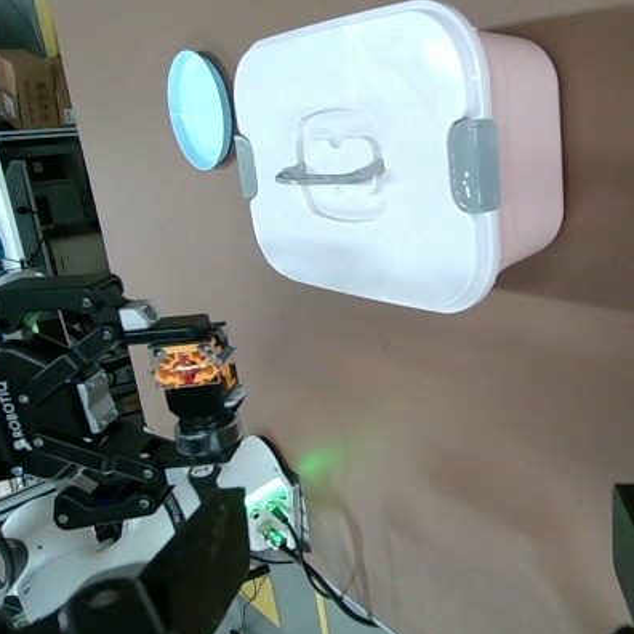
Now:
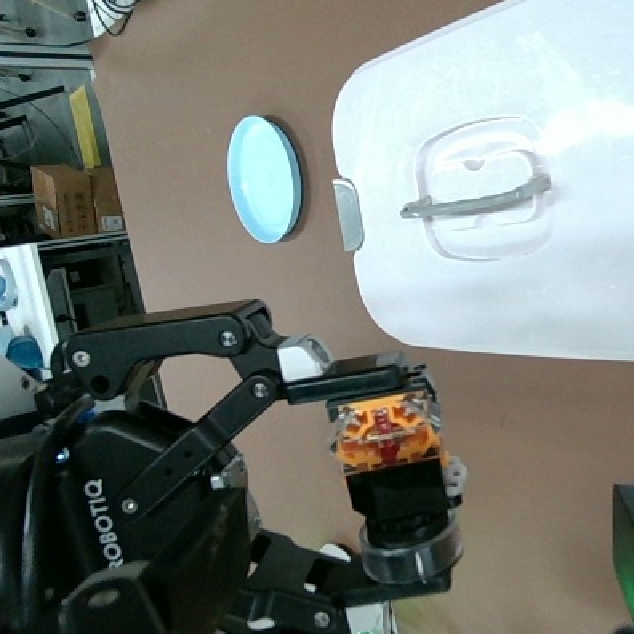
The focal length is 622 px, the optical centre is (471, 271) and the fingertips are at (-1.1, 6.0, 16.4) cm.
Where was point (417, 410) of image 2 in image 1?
[207, 354]
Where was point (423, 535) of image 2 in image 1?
[213, 427]
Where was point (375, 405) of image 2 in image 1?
[180, 349]
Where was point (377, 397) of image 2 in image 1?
[181, 344]
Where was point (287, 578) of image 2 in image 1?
[128, 449]
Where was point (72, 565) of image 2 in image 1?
out of view
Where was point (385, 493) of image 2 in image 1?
[186, 402]
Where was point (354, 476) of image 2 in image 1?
[167, 390]
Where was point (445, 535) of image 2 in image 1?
[228, 428]
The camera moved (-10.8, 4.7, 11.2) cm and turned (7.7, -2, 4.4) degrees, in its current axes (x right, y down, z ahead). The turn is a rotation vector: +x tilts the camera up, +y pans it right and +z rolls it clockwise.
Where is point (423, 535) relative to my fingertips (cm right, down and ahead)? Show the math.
Same point in image 1: (213, 427)
Lens distortion: small
Without the rotation = (213, 427) rotated by (-7.7, 2, -4.4) degrees = (243, 536)
Shift in x = 243 - 423 = -180 px
Pixels from centre = 243 - 471 = -228 px
Depth = (focal length * move right - pixels from centre * move ahead) / shift = (622 * (-10.8) - (-228) * 11.2) / (-180) = (-6717.6 - (-2553.6)) / (-180) = -4164 / (-180) = 23.1 cm
Right of the camera = (x - centre x) * depth / focal length = (423 - 471) * 23.1 / 622 = -1.8 cm
Down from the camera = (y - centre y) * depth / focal length = (535 - 271) * 23.1 / 622 = 9.8 cm
Offset = (right, down, depth) - fingertips = (-1.8, 9.8, 23.1) - (-1.1, 6.0, 16.4) = (-0.7, 3.8, 6.7) cm
Between the fingers? no
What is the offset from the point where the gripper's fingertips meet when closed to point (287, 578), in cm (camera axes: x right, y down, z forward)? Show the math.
Same point in image 1: (128, 449)
Lens distortion: small
Without the rotation = (128, 449) rotated by (-7.7, 2, -4.4) degrees = (157, 566)
Shift in x = 157 - 287 = -130 px
Pixels from centre = 157 - 471 = -314 px
Depth = (focal length * move right - pixels from centre * move ahead) / shift = (622 * (-10.8) - (-314) * 11.2) / (-130) = (-6717.6 - (-3516.8)) / (-130) = -3200.8 / (-130) = 24.6 cm
Right of the camera ≈ -7.4 cm
Down from the camera ≈ 12.3 cm
Offset = (right, down, depth) - fingertips = (-7.4, 12.3, 24.6) - (-1.1, 6.0, 16.4) = (-6.3, 6.3, 8.2) cm
Between the fingers? no
